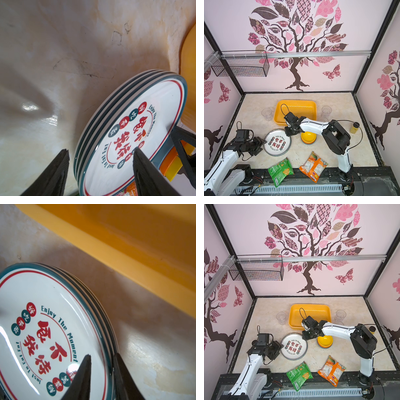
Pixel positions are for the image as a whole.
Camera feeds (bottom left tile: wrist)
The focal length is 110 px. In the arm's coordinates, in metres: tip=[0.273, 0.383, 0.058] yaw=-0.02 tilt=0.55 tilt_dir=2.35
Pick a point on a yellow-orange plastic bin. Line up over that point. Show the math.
Yellow-orange plastic bin: pixel (169, 255)
Spot straight below the gripper: (101, 358)
Gap right in the picture: about 0.052 m
Gap up in the picture: about 0.085 m
Picture right, in the arm's axes = (cos(yaw), sin(yaw)) = (cos(-0.02), sin(-0.02)) = (1.000, -0.020)
Picture up, in the arm's axes = (-sin(yaw), cos(yaw)) = (0.020, 1.000)
Move = gap right * picture right + gap up * picture up = 0.052 * (1.000, -0.020) + 0.085 * (0.020, 1.000) = (0.054, 0.084) m
New position = tip + move = (0.273, 0.383) + (0.054, 0.084) = (0.327, 0.467) m
Distance to move = sqrt(0.054^2 + 0.084^2) = 0.100 m
Lined up already (within 0.02 m)? 0.100 >= 0.02, so no
